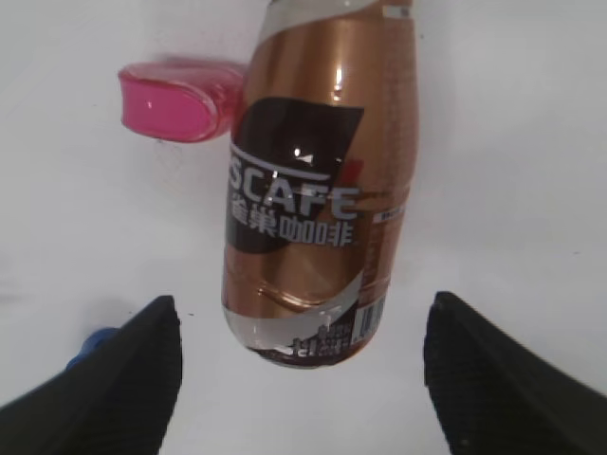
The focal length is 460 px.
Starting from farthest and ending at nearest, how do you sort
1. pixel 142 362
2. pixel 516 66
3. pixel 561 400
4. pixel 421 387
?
pixel 421 387, pixel 516 66, pixel 142 362, pixel 561 400

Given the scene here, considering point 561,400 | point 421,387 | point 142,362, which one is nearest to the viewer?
point 561,400

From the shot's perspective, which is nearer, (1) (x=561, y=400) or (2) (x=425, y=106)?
(1) (x=561, y=400)

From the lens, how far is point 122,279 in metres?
0.214

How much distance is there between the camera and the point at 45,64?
0.580 ft

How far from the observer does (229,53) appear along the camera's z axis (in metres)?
0.167

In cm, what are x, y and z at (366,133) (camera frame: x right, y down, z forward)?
(1.6, -2.0, 12.0)

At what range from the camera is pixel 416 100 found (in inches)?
5.33

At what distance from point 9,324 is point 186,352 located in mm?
91

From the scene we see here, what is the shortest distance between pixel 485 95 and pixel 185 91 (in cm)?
10.1

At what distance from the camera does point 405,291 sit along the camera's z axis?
199 millimetres

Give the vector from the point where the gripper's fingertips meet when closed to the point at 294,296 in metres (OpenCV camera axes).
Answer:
(-0.002, 0.000, 0.016)

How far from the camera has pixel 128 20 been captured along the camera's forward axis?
16.6cm

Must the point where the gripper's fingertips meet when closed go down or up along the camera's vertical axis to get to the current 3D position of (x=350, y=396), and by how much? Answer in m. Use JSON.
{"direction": "down", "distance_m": 0.066}

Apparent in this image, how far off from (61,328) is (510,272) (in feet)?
0.690

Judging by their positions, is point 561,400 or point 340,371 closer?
point 561,400

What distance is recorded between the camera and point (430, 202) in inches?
7.14

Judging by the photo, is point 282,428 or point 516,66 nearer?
point 516,66

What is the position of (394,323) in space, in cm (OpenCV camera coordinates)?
(3.9, 5.1, 20.7)

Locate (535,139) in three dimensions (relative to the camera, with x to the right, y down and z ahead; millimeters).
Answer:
(81, -25, 166)

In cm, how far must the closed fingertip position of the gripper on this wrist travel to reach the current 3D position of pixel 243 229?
3.0

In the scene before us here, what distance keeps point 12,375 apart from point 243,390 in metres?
0.126

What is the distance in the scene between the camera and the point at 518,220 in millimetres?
180

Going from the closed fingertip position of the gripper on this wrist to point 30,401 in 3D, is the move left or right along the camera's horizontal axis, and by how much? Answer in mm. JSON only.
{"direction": "left", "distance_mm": 42}

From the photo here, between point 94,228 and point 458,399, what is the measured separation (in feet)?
0.544

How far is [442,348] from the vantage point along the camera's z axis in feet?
0.352

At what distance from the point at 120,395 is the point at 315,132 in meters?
0.073
